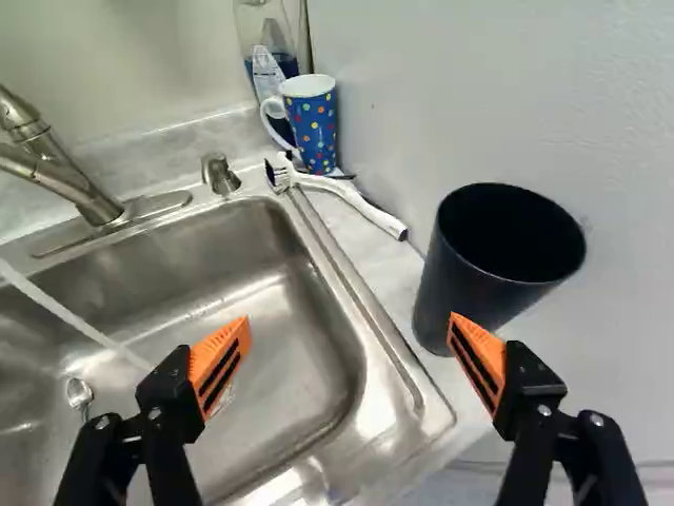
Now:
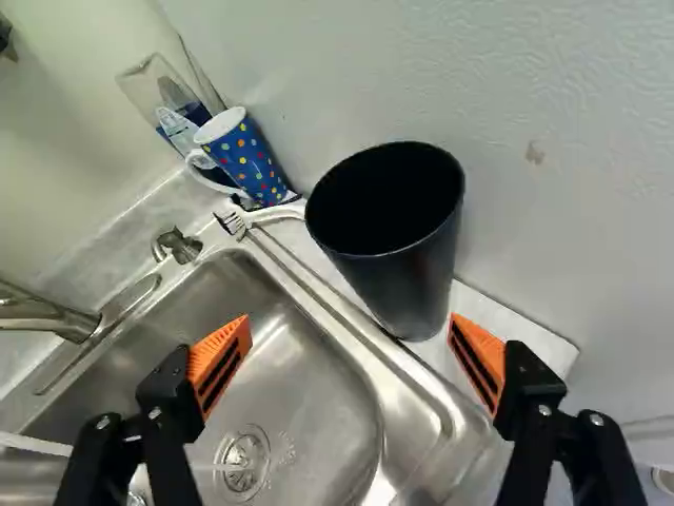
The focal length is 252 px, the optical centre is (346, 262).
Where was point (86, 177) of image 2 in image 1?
[161, 77]
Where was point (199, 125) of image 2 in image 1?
[286, 77]
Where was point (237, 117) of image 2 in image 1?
[327, 86]
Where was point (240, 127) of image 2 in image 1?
[326, 95]
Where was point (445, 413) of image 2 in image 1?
[419, 396]
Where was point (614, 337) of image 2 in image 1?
[571, 384]
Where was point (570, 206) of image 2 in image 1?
[587, 271]
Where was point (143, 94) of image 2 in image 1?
[249, 26]
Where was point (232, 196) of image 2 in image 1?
[287, 152]
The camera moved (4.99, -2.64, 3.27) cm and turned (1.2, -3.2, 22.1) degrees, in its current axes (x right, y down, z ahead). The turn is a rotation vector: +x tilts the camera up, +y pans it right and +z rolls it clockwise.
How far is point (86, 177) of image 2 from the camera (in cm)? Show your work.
In image 1: (161, 77)
Lens distortion: too large to triangulate
Depth by eye ≈ 40.7 cm
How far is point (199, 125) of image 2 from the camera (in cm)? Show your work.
In image 1: (286, 77)
Lens distortion: small
With the camera's turn undone = (286, 77) rotated by (-1.2, 3.2, -22.1) degrees = (239, 120)
Shift in x = 239 - 199 = 40 px
Pixels from centre = 239 - 346 = -107 px
Depth = (focal length * move right - pixels from centre * move ahead) / shift = (252 * 4.99 - (-107) * 3.27) / 40 = (1257.48 - (-349.89)) / 40 = 1607.37 / 40 = 40.2 cm
